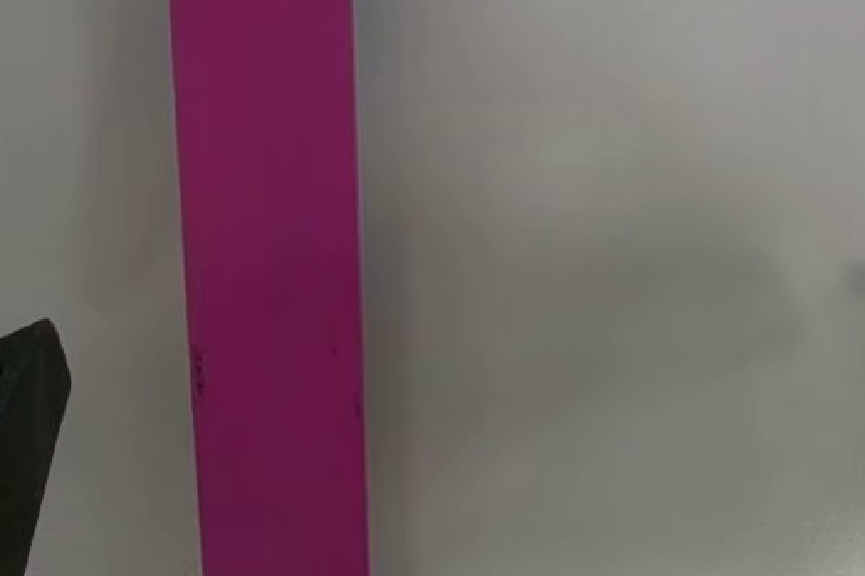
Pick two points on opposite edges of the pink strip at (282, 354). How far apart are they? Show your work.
Physical size ≈ 1.9 cm
Endpoints: (190, 359), (363, 351)
Size in the image = √((363 − 190)² + (359 − 351)²) = 173 px
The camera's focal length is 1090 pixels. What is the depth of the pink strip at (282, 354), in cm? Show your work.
Distance = focal length × physical size / size in the image = 1090 × 1.9 / 173 = 12.0 cm
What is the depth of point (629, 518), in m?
0.140
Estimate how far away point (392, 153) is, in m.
0.133
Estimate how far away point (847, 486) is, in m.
0.140
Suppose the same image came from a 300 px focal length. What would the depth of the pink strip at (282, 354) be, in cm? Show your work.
Distance = focal length × physical size / size in the image = 300 × 1.9 / 173 = 3.3 cm
